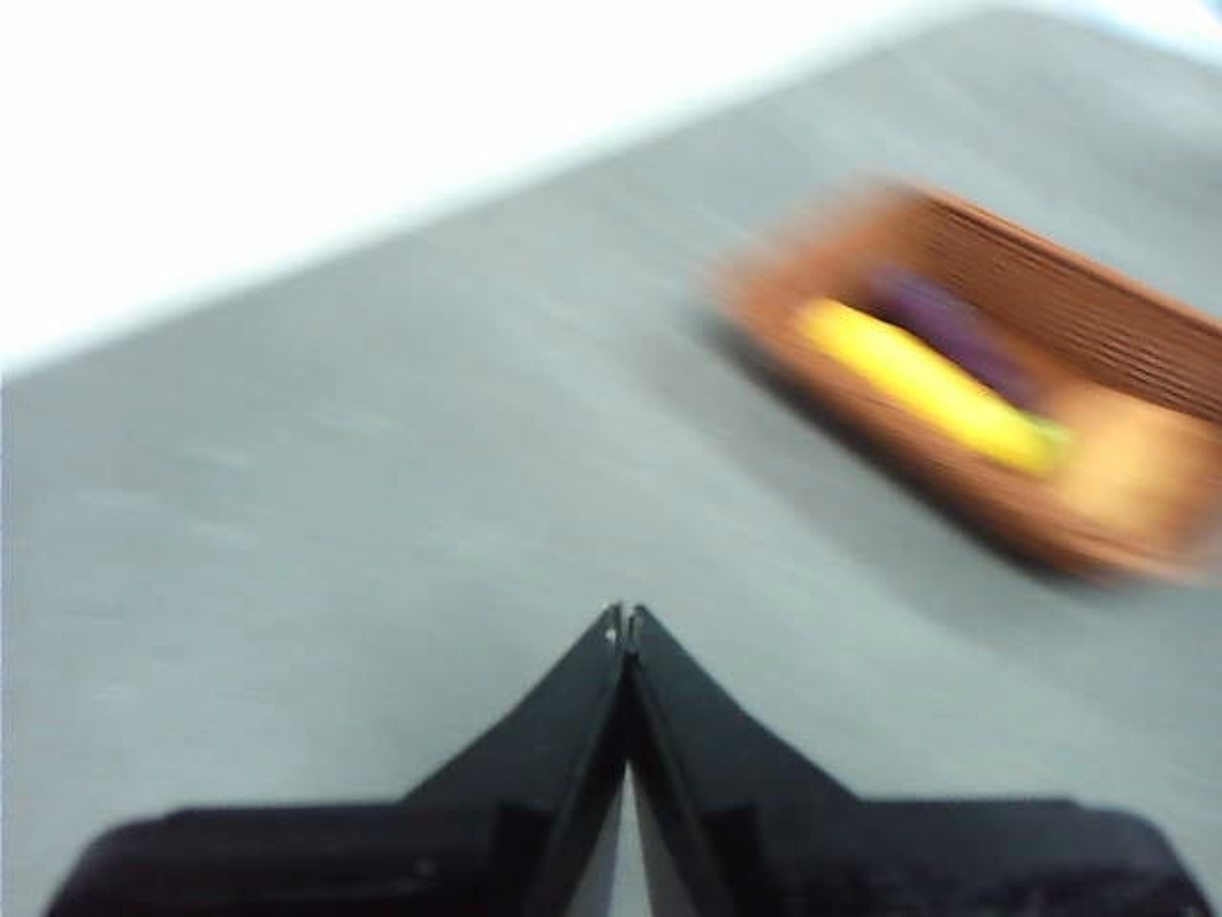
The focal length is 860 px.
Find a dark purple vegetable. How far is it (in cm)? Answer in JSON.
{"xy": [909, 300], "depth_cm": 52.5}
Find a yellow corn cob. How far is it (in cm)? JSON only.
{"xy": [881, 352], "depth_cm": 49.6}
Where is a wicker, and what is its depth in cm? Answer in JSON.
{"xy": [1083, 329], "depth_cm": 52.6}
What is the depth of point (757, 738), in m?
0.089
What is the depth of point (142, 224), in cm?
62.4
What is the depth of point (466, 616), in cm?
45.5
